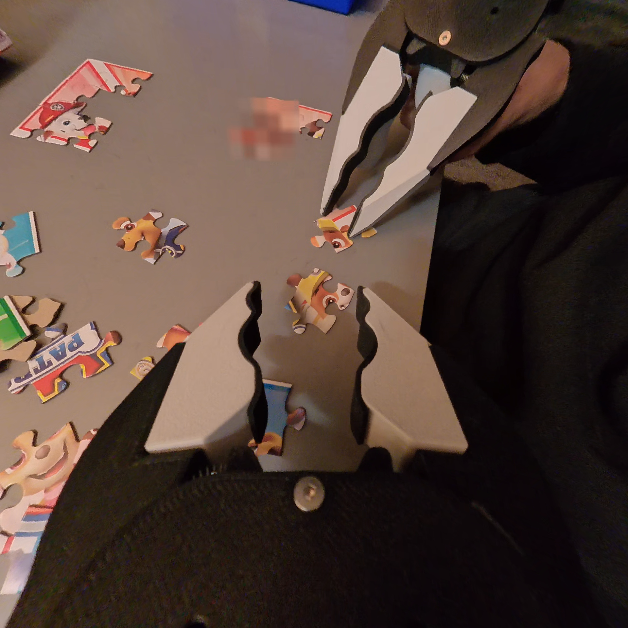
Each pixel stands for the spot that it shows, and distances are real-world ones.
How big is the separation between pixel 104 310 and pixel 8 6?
40.1 cm

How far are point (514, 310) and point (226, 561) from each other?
20.1cm

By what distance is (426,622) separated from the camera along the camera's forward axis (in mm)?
37

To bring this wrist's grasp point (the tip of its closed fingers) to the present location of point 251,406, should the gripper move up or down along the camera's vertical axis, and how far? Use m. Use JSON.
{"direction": "down", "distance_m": 0.039}

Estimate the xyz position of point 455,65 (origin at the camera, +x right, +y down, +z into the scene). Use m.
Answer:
(0.079, -0.138, 0.146)

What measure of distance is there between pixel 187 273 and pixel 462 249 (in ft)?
0.769

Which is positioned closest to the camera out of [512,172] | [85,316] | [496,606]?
[496,606]

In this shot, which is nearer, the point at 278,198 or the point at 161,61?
the point at 278,198

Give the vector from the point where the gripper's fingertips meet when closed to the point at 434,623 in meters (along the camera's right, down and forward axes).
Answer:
(0.017, 0.058, -0.116)

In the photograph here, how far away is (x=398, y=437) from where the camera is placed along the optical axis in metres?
0.064

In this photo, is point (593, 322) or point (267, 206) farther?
point (267, 206)

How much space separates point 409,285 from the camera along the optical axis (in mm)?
191

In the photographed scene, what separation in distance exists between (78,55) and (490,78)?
1.225ft

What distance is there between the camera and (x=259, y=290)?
141 mm

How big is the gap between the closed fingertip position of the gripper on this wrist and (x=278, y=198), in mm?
103

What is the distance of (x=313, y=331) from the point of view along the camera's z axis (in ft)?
0.567

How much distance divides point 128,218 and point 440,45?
0.226 m

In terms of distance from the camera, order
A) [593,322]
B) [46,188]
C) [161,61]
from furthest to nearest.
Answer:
1. [161,61]
2. [46,188]
3. [593,322]

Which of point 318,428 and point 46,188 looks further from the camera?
point 46,188

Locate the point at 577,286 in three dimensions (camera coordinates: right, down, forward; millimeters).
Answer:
(145, -15, 145)

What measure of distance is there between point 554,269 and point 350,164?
14.3 cm

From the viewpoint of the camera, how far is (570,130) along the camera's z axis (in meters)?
0.196

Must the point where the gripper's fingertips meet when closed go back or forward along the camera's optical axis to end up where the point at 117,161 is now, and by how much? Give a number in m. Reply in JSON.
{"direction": "forward", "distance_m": 0.062}

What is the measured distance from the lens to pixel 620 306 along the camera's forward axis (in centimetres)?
13.3

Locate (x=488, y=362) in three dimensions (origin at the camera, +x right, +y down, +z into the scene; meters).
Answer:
(0.114, 0.032, 0.172)

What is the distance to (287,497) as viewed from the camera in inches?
1.95

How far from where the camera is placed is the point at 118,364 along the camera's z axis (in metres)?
0.156
